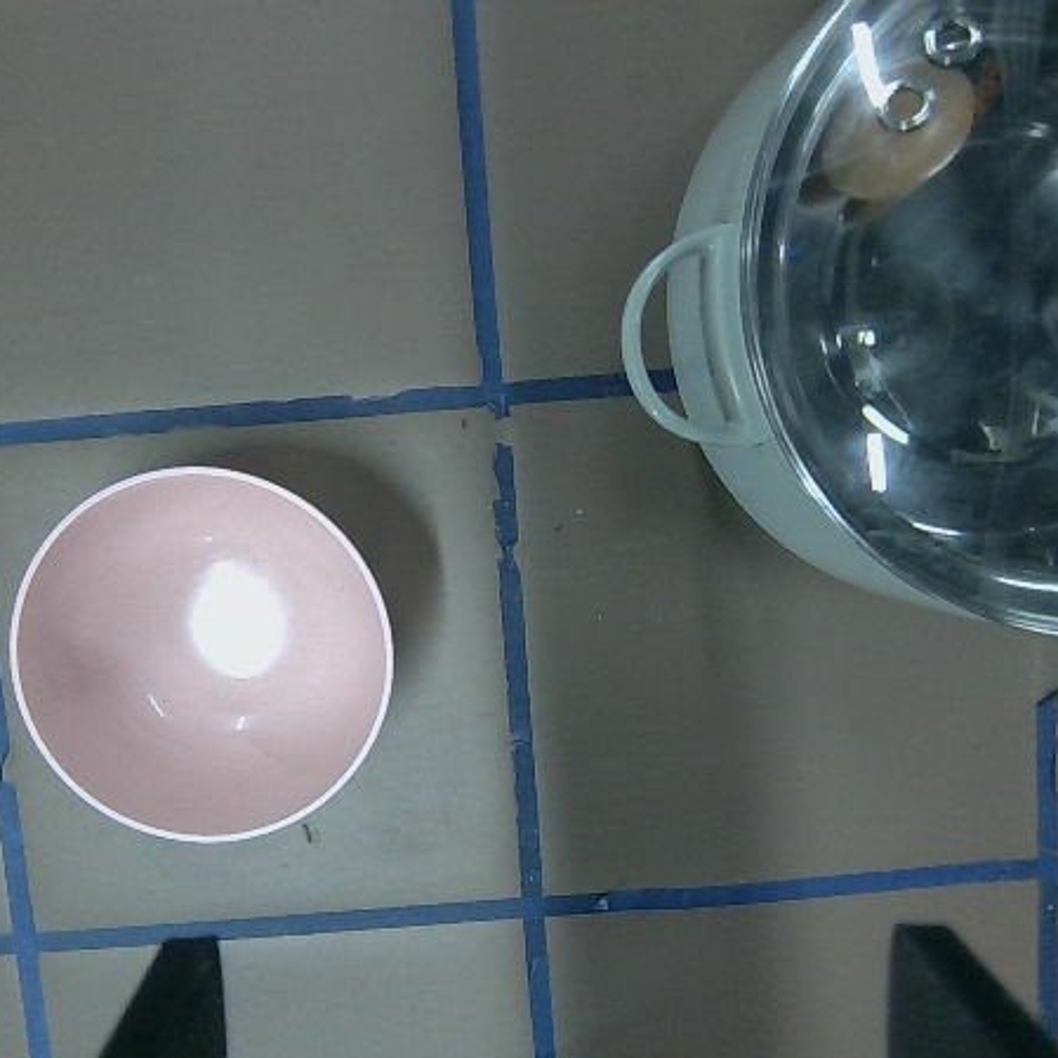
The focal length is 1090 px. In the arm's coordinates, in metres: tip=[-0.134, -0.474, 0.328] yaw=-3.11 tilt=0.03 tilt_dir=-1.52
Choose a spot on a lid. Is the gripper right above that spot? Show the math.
Lid: at (979, 222)
Where the gripper would land: (497, 633)
Error right in the image: about 0.189 m
Error up in the image: about 0.164 m
Image right, in the arm's axes = (cos(yaw), sin(yaw)) = (cos(-3.11), sin(-3.11)) = (-1.000, -0.032)
Image up, in the arm's axes = (-sin(yaw), cos(yaw)) = (0.032, -1.000)
Move = error right * image right + error up * image up = 0.189 * (-1.000, -0.032) + 0.164 * (0.032, -1.000) = (-0.184, -0.170) m
Goal = tip + move = (-0.134, -0.474) + (-0.184, -0.170) = (-0.318, -0.644) m
Distance to move = sqrt((-0.184)^2 + (-0.170)^2) = 0.251 m
Lined up (within 0.02 m)? 0.251 >= 0.02, so no
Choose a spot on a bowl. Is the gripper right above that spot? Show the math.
Bowl: at (203, 649)
Where the gripper would land: (497, 633)
Error right in the image: about -0.130 m
Error up in the image: about -0.003 m
Image right, in the arm's axes = (cos(yaw), sin(yaw)) = (cos(-3.11), sin(-3.11)) = (-1.000, -0.032)
Image up, in the arm's axes = (-sin(yaw), cos(yaw)) = (0.032, -1.000)
Move = error right * image right + error up * image up = -0.130 * (-1.000, -0.032) + (-0.003) * (0.032, -1.000) = (0.130, 0.007) m
Goal = tip + move = (-0.134, -0.474) + (0.130, 0.007) = (-0.004, -0.467) m
Distance to move = sqrt(0.130^2 + 0.007^2) = 0.130 m
Lined up (within 0.02 m)? 0.130 >= 0.02, so no
